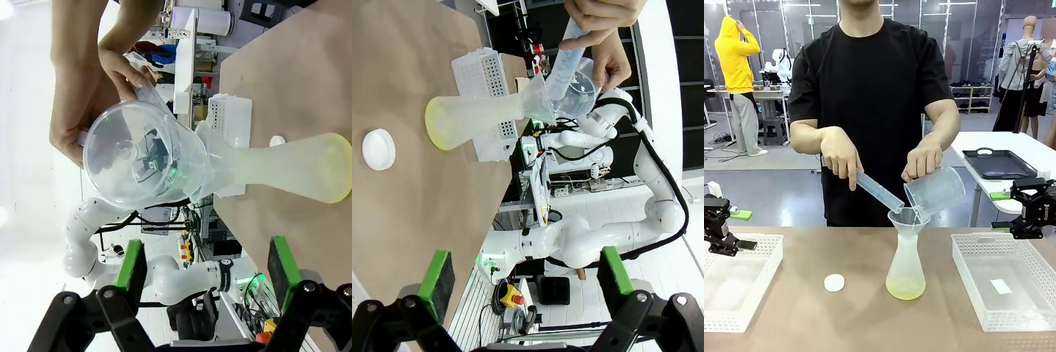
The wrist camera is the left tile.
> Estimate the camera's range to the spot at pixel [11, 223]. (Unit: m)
Approx. 4.20 meters.
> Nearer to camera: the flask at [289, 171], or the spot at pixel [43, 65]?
The flask at [289, 171].
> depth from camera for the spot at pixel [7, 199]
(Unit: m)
Approx. 4.13 meters.
